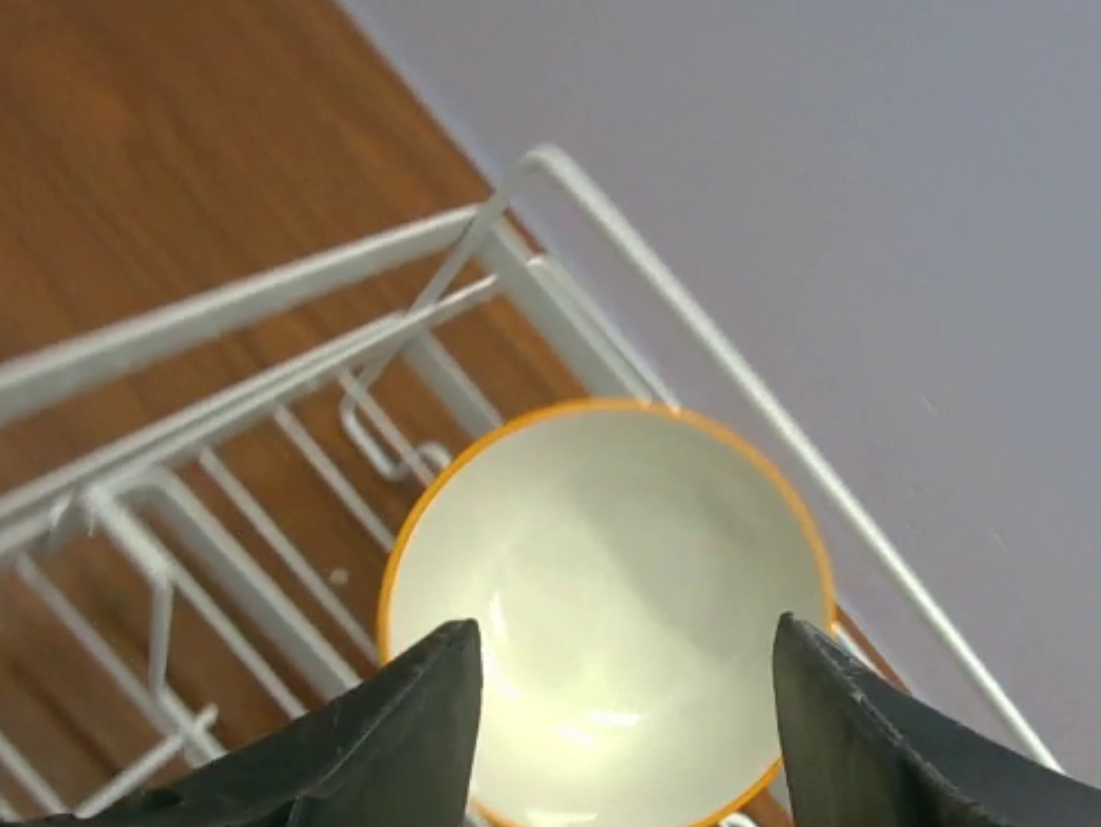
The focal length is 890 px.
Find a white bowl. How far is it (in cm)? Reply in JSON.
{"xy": [628, 551], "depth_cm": 23.6}
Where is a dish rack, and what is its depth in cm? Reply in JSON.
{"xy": [223, 567], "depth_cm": 20.8}
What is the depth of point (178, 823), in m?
0.065
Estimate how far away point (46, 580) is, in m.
0.235
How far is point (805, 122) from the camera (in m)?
0.362
